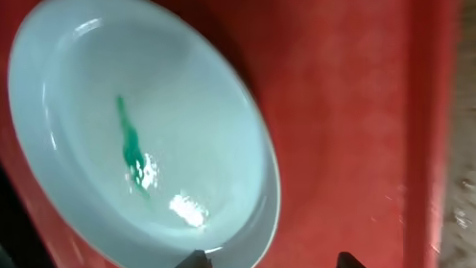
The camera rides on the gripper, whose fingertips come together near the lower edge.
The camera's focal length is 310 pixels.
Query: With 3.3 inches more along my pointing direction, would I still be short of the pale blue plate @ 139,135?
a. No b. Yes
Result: b. Yes
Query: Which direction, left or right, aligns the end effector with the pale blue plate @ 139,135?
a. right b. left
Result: b. left
